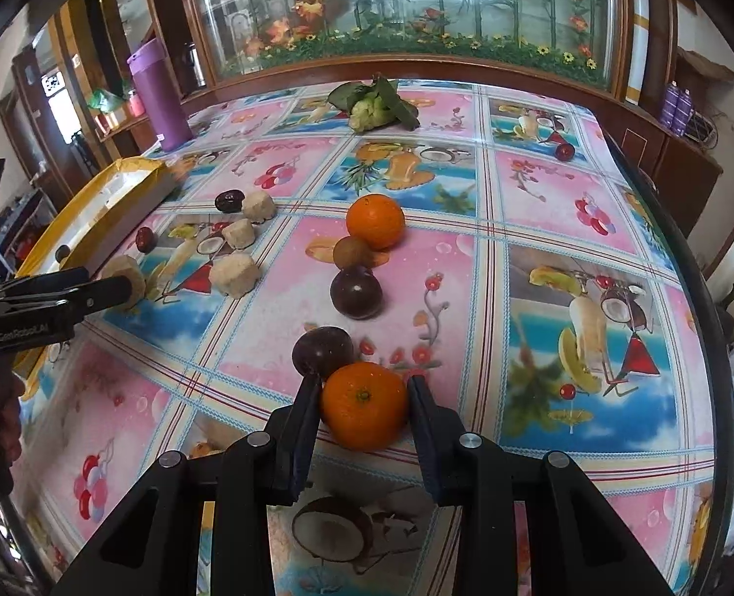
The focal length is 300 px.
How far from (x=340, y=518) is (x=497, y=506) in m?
0.075

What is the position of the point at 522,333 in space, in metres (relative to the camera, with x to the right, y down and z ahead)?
(0.081, 0.018, 0.141)

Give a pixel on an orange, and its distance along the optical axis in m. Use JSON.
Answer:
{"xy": [365, 406], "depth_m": 0.099}

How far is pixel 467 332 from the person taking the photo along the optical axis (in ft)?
0.476

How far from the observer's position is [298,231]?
0.668 ft

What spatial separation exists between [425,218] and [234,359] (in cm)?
15.1

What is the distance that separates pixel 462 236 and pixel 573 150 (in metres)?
0.213

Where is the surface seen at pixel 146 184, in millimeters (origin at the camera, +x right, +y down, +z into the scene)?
(-232, -123, 238)

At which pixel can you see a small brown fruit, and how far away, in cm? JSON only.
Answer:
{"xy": [351, 252], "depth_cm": 16.1}

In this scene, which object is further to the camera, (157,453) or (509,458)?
(157,453)

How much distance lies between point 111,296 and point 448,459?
0.649 feet

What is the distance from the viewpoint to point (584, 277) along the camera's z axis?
0.157m

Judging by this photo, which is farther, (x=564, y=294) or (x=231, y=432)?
(x=564, y=294)

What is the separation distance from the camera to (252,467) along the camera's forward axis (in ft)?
0.209

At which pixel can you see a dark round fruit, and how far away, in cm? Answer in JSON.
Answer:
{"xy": [322, 351], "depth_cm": 12.5}

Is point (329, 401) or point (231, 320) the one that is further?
point (231, 320)

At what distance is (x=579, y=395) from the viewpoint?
0.116 meters

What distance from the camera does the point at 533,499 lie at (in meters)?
0.061

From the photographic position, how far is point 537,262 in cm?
16.8

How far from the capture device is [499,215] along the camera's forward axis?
19.8 cm

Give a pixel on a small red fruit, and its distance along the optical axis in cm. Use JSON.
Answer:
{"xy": [565, 149], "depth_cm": 24.3}
